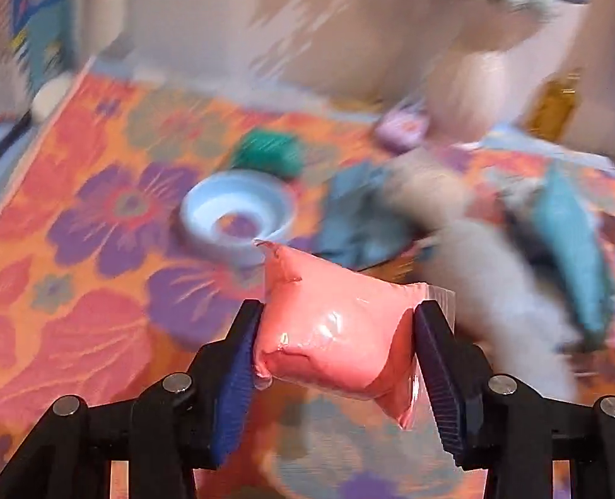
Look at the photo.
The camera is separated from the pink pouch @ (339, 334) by 0.105 m.
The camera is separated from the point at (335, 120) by 0.380 m.
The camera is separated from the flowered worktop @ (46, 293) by 0.178 m.
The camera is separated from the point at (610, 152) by 0.569 m.
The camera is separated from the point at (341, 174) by 0.310 m.
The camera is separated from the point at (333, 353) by 0.102 m.
